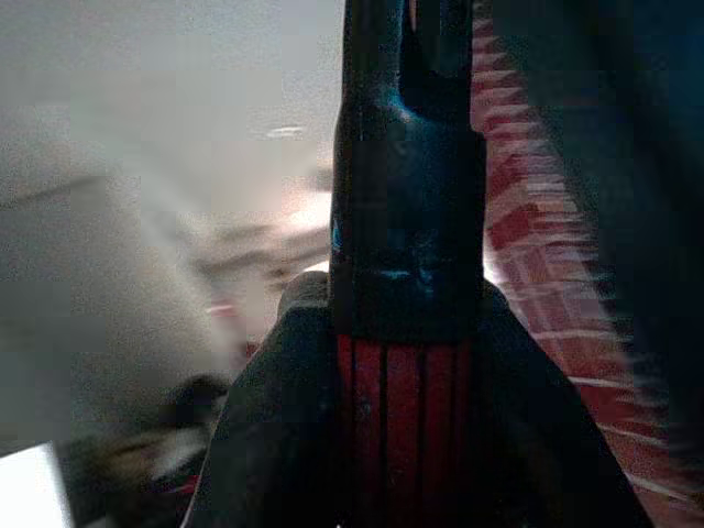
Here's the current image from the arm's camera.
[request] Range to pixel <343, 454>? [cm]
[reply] 6.2 cm.
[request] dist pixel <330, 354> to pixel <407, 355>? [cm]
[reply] 1.1 cm.
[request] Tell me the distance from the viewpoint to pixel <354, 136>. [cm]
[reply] 6.0 cm.
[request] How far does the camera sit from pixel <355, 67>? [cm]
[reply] 6.0 cm.
